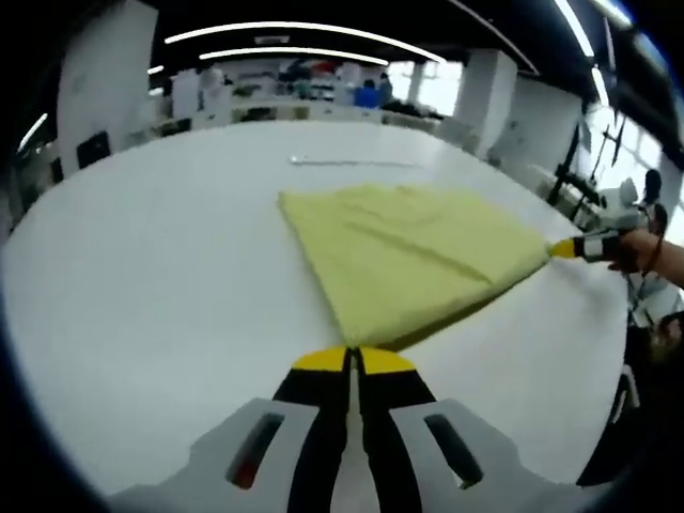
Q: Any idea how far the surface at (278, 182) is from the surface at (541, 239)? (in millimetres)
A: 419
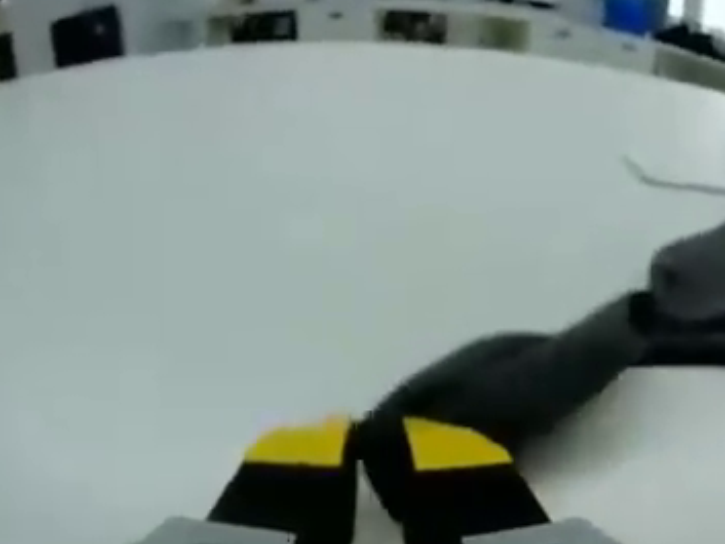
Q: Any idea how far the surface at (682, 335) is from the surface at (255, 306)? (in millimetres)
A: 221
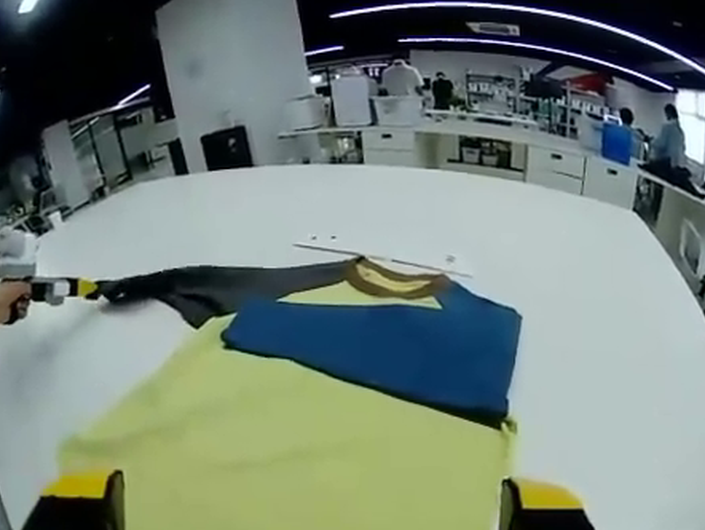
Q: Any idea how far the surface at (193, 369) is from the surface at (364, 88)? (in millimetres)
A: 2293
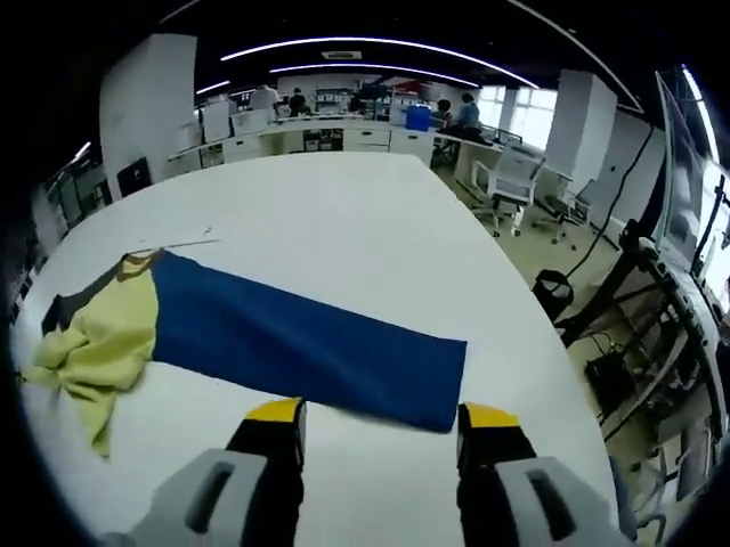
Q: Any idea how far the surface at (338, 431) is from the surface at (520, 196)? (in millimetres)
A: 2240
